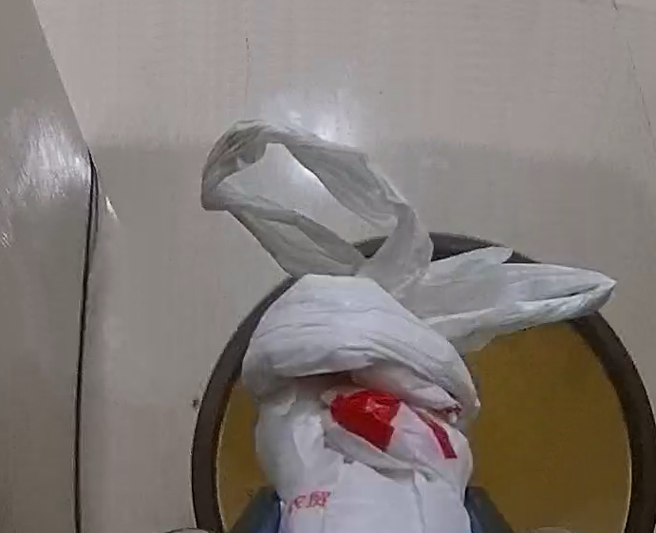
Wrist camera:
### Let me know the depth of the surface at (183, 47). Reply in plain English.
Somewhere near 703 millimetres.

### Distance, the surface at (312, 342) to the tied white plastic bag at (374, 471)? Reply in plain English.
That's roughly 32 millimetres.

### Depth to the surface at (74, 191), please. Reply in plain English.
It's roughly 546 millimetres from the lens.

